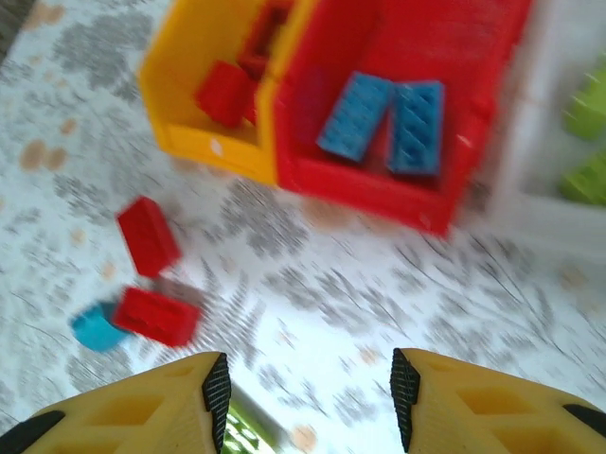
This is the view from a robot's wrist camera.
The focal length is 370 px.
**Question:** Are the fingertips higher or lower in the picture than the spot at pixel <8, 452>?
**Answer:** higher

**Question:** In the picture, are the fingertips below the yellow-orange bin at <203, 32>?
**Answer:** yes

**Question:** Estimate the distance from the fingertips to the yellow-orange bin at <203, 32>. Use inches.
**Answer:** 11.5 inches

